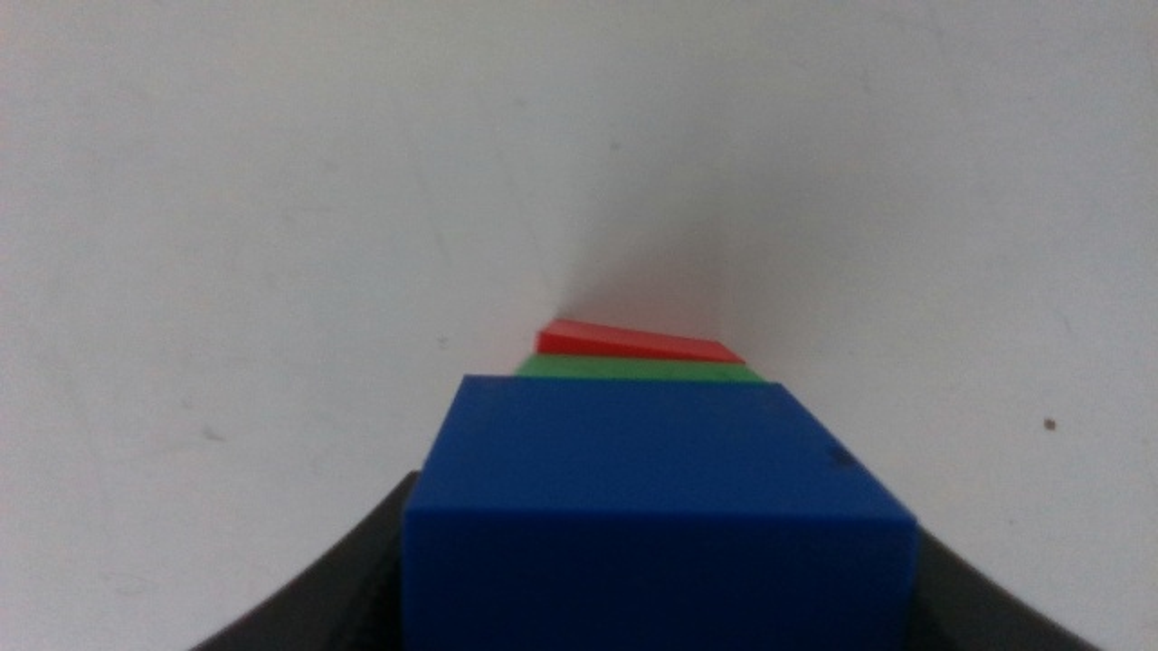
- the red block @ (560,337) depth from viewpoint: 22.0 cm
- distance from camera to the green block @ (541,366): 20.6 cm
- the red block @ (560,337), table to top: 1.7 cm
